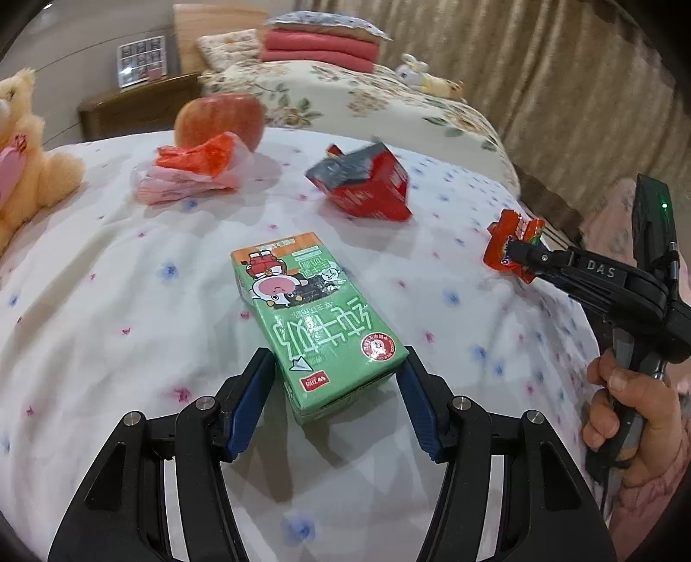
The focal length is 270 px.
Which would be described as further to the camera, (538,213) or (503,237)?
(538,213)

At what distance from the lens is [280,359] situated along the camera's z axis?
94 mm

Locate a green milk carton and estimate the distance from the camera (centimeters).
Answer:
(309, 319), 10.5 centimeters

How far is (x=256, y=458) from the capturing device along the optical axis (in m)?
0.094

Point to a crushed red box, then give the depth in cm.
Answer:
(366,181), 17.0 cm

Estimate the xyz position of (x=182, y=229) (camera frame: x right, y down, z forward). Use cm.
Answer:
(-10.9, -4.0, 17.0)

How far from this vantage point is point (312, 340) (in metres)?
0.099

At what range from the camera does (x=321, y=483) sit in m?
0.091

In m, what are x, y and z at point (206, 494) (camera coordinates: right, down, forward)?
(-0.028, 0.046, 0.040)

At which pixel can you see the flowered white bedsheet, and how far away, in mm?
(108, 302), 121 mm

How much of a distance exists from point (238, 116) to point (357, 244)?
151 millimetres

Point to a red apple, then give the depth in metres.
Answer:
(220,118), 0.176 metres

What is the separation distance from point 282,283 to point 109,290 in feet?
0.397

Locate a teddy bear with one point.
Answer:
(26, 146)

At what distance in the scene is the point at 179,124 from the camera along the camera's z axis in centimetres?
17.6

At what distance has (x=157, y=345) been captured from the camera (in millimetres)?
115

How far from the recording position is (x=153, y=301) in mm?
130

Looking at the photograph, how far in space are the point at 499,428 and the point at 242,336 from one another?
0.396ft

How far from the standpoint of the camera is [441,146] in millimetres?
739

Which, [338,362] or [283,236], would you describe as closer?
[338,362]

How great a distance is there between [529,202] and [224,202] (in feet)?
7.257

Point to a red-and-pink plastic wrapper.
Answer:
(194,168)

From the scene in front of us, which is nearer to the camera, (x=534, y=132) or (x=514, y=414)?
(x=514, y=414)
